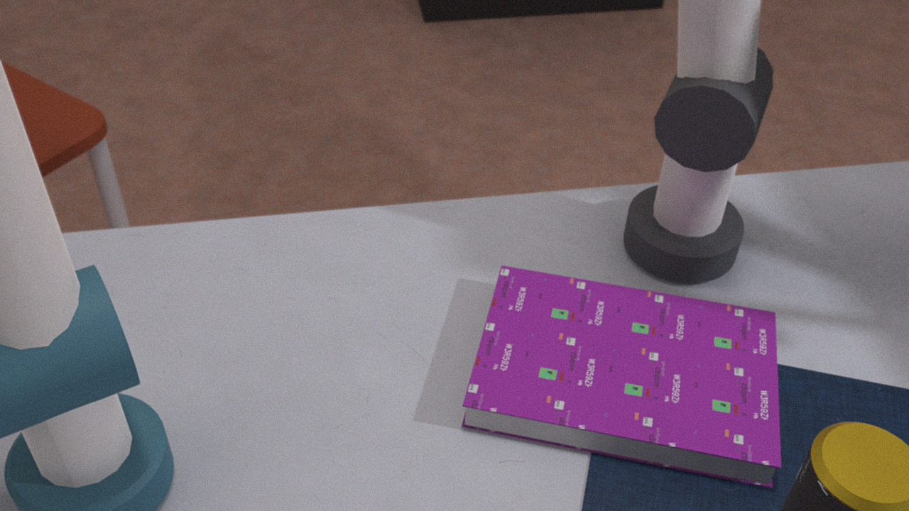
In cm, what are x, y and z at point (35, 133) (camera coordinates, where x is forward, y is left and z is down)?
(121.2, 53.9, -15.8)

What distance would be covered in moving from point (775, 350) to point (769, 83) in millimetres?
186

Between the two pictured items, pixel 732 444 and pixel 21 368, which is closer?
pixel 21 368

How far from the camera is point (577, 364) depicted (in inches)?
24.83

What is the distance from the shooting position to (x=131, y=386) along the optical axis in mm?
507

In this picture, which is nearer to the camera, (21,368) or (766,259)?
(21,368)

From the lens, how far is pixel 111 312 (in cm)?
48.2

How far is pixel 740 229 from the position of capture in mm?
721

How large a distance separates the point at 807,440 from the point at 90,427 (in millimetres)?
443

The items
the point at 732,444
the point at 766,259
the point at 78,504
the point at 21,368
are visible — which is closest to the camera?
the point at 21,368

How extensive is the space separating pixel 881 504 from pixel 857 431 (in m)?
0.040

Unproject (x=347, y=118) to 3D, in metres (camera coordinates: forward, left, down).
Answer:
(2.055, 0.233, -0.298)

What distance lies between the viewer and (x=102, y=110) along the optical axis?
2056mm

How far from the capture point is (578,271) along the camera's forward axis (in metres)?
0.732

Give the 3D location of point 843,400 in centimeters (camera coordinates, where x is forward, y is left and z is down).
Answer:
(64.2, -26.5, 9.9)

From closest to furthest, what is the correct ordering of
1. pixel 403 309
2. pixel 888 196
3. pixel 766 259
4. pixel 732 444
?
1. pixel 732 444
2. pixel 403 309
3. pixel 766 259
4. pixel 888 196

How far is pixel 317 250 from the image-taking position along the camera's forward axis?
74.2cm

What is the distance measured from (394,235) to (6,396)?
352mm

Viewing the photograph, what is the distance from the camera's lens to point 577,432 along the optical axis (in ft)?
1.960

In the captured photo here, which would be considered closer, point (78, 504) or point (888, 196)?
point (78, 504)

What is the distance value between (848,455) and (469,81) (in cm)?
180.6

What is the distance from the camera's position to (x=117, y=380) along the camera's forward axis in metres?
0.491

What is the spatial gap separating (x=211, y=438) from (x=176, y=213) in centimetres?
127.3
